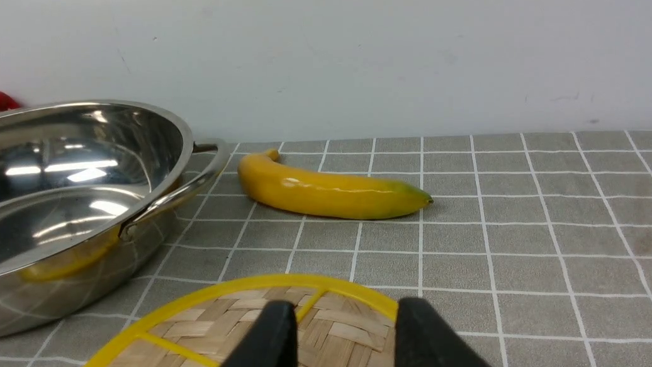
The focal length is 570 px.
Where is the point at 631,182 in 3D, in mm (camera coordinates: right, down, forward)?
(255, -1, 480)

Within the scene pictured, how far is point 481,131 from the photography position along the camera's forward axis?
590 millimetres

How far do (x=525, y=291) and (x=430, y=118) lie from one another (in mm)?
252

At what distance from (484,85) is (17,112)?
444 mm

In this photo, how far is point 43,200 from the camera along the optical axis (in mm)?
538

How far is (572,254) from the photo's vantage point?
0.407 meters

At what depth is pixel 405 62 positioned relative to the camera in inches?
22.11

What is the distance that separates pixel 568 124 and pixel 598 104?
33 mm

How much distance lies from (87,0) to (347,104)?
277 millimetres

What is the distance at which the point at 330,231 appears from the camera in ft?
1.519

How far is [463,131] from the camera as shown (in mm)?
593

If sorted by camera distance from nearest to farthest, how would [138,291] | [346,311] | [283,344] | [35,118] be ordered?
[283,344], [346,311], [138,291], [35,118]

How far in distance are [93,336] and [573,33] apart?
0.474 metres

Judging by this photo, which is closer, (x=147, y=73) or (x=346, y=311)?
(x=346, y=311)

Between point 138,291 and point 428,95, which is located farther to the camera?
point 428,95

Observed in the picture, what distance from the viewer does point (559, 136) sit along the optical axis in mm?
562

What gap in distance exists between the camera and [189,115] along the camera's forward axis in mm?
623

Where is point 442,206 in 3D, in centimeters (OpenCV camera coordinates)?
(9.7, 2.0, 47.8)

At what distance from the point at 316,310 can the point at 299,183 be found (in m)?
0.147

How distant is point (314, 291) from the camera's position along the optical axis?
14.64 inches

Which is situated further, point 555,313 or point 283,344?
point 555,313

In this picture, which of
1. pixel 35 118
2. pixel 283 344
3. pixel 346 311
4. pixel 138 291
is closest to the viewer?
pixel 283 344

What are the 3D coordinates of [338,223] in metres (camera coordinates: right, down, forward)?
(0.010, 0.033, 0.471)
